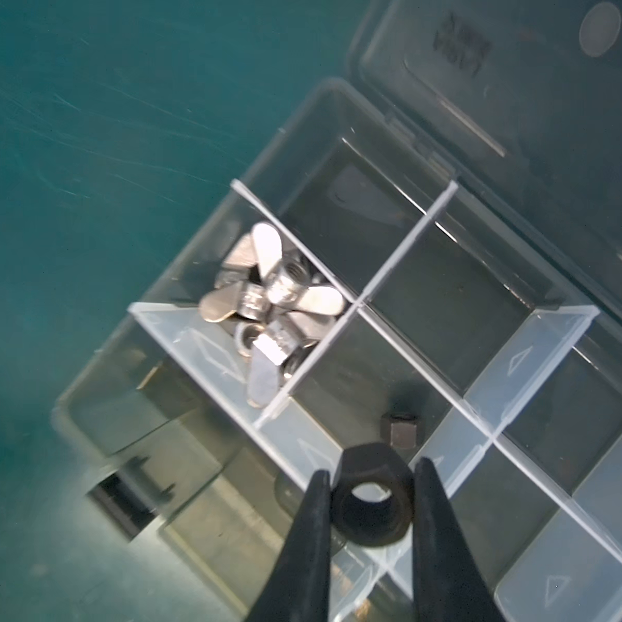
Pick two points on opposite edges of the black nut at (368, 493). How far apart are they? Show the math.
True size ≈ 1.9 cm
Opposite edges: (332, 493), (413, 495)
Size in the image = √((413 - 332)² + (495 - 493)²) = 81 px
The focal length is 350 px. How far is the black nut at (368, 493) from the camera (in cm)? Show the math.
Distance = focal length · true size / size in the image = 350 · 1.9 / 81 = 8.2 cm
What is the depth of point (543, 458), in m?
0.18
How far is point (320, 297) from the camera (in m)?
0.17
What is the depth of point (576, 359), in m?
0.18
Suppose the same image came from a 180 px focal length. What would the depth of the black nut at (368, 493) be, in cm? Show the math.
Distance = focal length · true size / size in the image = 180 · 1.9 / 81 = 4.2 cm
